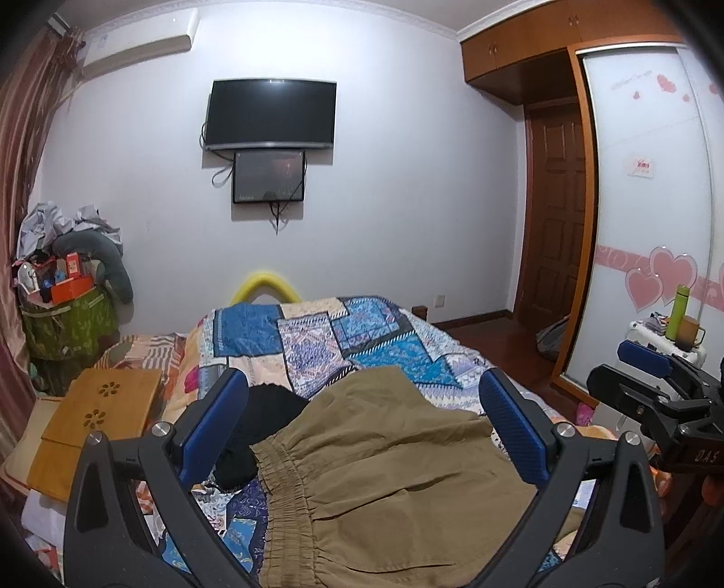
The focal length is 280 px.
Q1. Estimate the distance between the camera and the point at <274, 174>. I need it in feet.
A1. approximately 4.4 feet

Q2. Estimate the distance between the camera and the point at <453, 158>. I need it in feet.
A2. approximately 5.9 feet

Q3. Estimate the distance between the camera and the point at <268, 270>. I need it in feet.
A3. approximately 5.1 feet

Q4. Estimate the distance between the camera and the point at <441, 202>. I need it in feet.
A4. approximately 6.1 feet

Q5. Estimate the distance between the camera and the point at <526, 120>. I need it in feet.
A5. approximately 6.0 feet

